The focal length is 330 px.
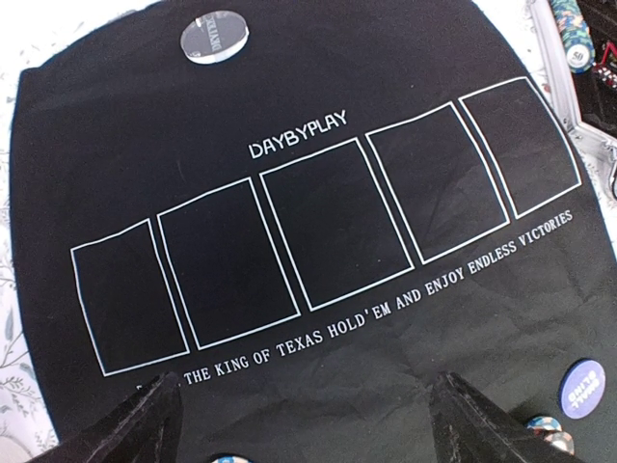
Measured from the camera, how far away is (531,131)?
0.658 feet

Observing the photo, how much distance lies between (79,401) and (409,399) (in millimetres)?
232

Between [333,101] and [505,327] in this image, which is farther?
[333,101]

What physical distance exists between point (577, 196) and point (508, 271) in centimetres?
8.9

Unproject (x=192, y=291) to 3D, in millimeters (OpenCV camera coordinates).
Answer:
(-72, 41, 199)

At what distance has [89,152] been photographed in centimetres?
22.7

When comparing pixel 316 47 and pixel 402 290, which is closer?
pixel 402 290

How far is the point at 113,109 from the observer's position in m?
0.236

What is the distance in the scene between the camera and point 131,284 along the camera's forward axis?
20.1 cm

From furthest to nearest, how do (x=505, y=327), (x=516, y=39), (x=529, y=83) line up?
(x=516, y=39) > (x=529, y=83) > (x=505, y=327)

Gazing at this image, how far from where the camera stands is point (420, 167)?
209mm

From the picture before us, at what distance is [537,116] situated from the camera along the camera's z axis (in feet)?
0.660

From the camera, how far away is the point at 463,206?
20.1 cm

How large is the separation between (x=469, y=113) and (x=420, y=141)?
0.157 feet

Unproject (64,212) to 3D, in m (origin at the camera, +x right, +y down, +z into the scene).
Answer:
(-0.194, -0.012, 0.214)

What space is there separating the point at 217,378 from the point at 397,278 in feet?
0.424

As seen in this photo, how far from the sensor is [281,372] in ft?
0.610
